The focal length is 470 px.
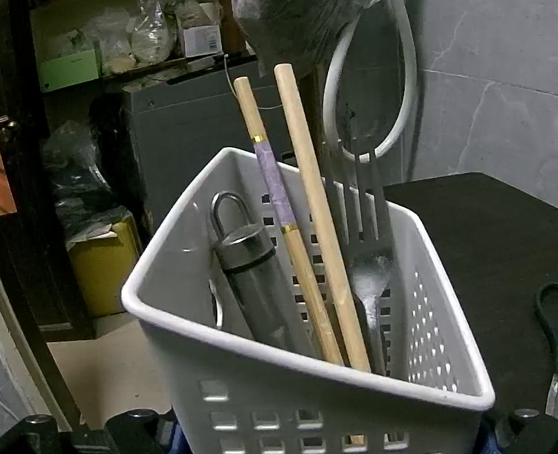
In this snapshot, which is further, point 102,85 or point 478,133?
point 102,85

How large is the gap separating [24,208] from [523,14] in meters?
1.548

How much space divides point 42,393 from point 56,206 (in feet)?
2.812

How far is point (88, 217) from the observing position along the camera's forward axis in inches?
64.63

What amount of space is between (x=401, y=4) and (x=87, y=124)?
1.451 meters

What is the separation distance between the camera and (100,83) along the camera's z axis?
5.967ft

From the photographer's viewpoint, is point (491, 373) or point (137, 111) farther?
point (137, 111)

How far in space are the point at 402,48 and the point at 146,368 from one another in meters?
1.240

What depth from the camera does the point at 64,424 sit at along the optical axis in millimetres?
961

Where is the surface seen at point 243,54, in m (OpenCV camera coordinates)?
(-0.105, -0.473, 1.227)

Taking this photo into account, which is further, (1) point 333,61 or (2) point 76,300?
(2) point 76,300

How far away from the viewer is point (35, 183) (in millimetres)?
1468

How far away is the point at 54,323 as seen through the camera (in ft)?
5.400

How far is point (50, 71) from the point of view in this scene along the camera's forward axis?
5.511ft

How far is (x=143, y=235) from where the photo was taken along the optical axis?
171.7 centimetres

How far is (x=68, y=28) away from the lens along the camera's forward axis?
173.5 centimetres

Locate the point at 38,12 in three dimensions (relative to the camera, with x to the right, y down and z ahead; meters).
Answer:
(-1.035, -0.923, 1.651)
